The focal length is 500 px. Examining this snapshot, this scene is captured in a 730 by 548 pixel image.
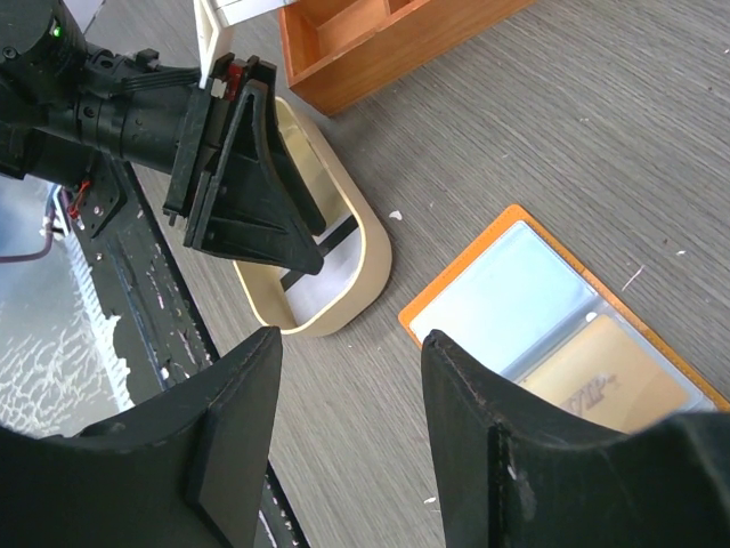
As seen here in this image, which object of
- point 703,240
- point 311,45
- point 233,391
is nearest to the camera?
point 233,391

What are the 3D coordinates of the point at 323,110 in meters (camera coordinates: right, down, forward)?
(-0.033, -0.129, 0.389)

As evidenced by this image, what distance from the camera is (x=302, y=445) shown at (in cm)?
35.0

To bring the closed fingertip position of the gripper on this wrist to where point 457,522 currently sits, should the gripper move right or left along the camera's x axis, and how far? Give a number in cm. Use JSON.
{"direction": "right", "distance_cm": 2.3}

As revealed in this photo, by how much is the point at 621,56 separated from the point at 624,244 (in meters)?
0.11

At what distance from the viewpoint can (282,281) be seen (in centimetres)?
38.0

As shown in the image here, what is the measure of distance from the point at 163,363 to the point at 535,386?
13.12 inches

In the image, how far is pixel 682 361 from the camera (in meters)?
0.24

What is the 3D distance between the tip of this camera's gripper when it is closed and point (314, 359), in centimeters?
21.7

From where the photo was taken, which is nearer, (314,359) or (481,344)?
(481,344)

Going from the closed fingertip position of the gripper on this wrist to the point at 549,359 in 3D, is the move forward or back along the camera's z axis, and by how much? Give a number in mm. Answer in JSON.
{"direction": "forward", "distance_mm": 114}

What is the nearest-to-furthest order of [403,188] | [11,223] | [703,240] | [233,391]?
[233,391] → [703,240] → [403,188] → [11,223]

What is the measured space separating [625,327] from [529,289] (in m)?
0.05

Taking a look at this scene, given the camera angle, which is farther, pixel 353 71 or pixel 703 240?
pixel 353 71

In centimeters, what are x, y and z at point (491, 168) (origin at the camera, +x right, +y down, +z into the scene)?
(8.0, -6.7, 31.4)

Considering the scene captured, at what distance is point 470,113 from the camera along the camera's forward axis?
0.33 meters

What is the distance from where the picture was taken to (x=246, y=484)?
0.10 meters

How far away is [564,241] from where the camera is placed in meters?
0.28

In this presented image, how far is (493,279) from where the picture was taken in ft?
0.95

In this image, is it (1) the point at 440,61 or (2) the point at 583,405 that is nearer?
(2) the point at 583,405

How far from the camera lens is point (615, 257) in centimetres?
26.5

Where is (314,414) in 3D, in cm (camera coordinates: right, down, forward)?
(-3.6, 10.0, 34.9)

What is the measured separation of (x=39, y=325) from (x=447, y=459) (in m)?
0.63

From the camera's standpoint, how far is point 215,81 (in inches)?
9.97

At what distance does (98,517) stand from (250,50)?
19.33 inches

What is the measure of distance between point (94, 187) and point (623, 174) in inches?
21.49

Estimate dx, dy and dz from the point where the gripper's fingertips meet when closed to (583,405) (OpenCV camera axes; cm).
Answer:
(11.5, 4.6, 9.9)
